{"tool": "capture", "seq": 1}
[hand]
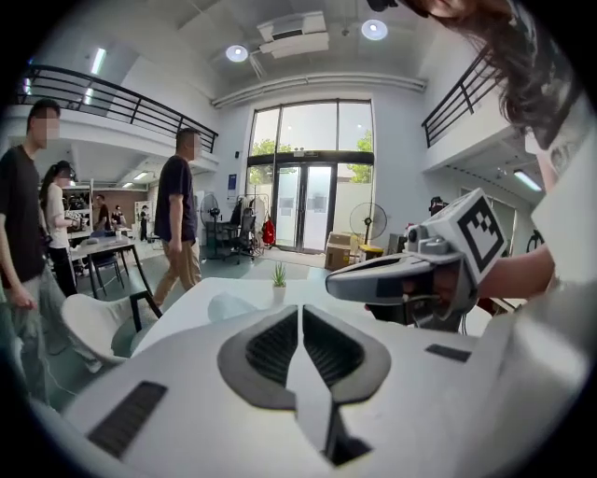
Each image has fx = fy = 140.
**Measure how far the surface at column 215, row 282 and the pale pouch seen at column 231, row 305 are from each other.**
Roughly 0.30 meters.

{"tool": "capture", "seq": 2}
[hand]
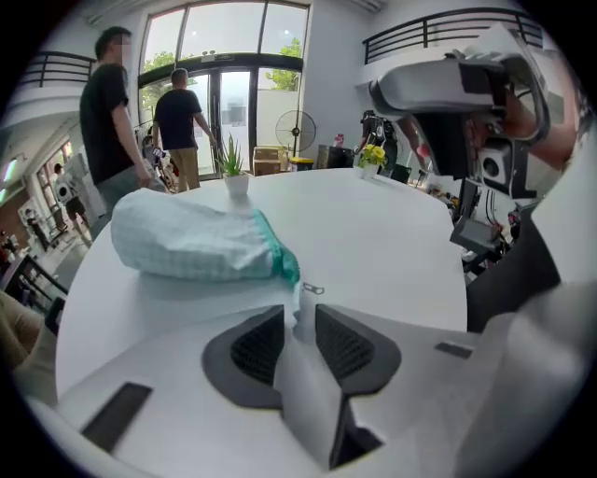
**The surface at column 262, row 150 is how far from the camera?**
Roughly 2.35 meters.

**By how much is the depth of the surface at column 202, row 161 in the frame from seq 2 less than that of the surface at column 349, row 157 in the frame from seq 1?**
0.54 meters.

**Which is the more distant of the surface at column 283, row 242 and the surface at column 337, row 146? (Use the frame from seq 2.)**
The surface at column 337, row 146.

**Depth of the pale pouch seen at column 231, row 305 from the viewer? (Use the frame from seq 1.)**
Roughly 0.31 meters.

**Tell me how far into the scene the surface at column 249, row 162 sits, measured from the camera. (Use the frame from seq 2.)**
Roughly 2.76 meters.

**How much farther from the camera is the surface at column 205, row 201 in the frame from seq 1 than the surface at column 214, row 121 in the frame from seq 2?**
1.41 meters.

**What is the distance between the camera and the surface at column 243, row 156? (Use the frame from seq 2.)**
Roughly 2.66 meters.

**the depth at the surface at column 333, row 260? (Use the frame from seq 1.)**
Roughly 2.68 meters.

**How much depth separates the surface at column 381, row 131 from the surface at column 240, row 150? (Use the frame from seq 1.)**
Roughly 0.85 meters.

